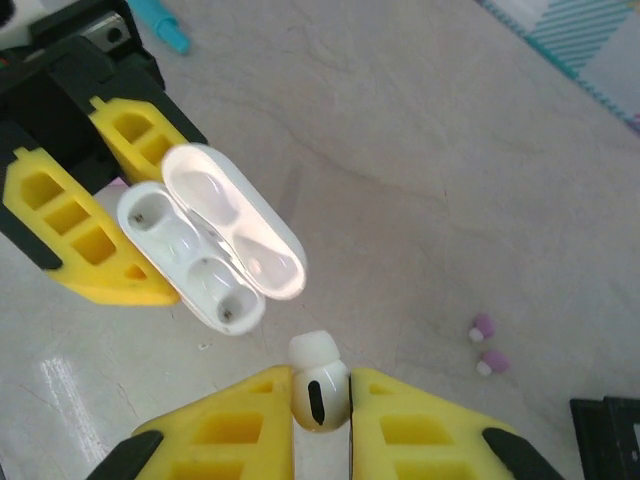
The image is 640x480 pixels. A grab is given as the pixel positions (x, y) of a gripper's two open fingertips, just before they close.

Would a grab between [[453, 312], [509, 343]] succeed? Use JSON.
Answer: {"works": true}

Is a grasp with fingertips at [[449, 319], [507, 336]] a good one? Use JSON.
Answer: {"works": true}

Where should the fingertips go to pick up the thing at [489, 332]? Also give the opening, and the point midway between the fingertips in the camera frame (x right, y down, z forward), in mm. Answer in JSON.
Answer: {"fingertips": [[461, 317], [500, 340]], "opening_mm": 38, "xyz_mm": [149, 79, 353]}

